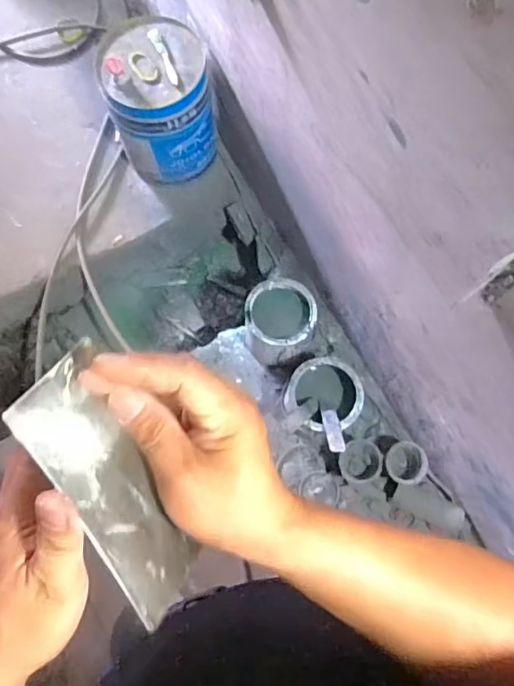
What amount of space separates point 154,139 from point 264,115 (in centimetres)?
34.8

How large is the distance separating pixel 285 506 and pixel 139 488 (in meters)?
0.08

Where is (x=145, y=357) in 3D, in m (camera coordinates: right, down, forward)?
(-0.055, 0.007, 0.264)

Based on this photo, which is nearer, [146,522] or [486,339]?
[146,522]

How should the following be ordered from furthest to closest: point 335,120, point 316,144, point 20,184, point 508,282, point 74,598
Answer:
point 20,184 > point 316,144 > point 335,120 > point 508,282 > point 74,598

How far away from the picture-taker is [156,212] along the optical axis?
5.177 feet

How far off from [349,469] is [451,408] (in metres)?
0.31

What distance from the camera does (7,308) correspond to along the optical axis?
1536 millimetres

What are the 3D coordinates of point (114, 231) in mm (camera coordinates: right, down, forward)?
(-419, -326, 1563)

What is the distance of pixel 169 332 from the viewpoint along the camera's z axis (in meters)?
1.67

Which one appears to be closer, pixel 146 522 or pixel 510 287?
pixel 146 522

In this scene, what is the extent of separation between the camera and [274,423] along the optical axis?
1.43 m

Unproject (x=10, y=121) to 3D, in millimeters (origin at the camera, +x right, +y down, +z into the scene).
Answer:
(-769, -689, 1664)

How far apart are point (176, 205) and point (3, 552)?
1.54 metres

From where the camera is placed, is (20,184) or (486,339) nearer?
(486,339)

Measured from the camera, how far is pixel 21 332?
1.61 metres

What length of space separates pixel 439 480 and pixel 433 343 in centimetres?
48.0

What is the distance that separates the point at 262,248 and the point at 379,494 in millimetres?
740

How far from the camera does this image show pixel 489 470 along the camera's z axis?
1.03 meters

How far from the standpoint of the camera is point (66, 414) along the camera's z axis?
26.7 centimetres

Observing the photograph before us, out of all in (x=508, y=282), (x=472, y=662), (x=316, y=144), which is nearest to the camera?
(x=472, y=662)

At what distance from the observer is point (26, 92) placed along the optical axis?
1.70 metres

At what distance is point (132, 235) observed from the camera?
1561 mm
